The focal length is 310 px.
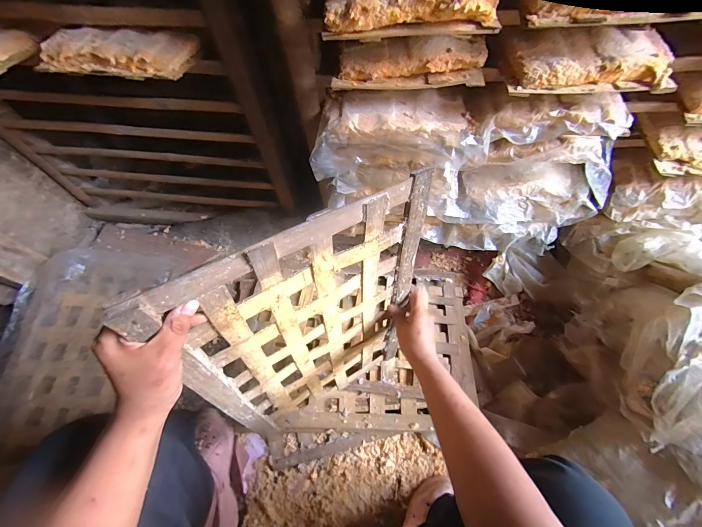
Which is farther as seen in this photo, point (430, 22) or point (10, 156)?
point (10, 156)

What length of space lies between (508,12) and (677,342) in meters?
0.572

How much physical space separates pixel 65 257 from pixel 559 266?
49.19 inches

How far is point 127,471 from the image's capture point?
267mm

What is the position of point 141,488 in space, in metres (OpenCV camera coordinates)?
(-0.190, 0.204, 0.280)

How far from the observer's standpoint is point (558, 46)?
442mm

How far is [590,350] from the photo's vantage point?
2.086 feet

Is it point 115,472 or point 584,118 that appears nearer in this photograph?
point 115,472

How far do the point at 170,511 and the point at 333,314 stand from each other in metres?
0.291

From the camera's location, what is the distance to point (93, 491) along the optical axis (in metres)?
0.252

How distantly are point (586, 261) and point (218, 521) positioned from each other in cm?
98.6

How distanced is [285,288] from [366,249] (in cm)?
10.7

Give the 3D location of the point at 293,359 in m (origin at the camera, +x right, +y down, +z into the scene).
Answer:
(-0.088, 0.149, 0.476)

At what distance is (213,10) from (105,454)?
1.916 ft

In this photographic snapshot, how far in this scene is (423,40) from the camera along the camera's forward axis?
451mm

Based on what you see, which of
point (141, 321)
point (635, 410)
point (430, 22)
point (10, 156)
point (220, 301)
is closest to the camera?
point (141, 321)

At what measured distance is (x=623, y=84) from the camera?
0.433m

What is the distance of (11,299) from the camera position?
746mm

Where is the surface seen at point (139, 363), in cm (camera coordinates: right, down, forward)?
(-17.8, 8.5, 26.0)

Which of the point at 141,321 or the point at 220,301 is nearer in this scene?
the point at 141,321

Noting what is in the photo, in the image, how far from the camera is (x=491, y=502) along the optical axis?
12.43 inches

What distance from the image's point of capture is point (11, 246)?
0.706 meters

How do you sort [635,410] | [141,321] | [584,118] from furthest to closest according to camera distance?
[635,410] → [584,118] → [141,321]
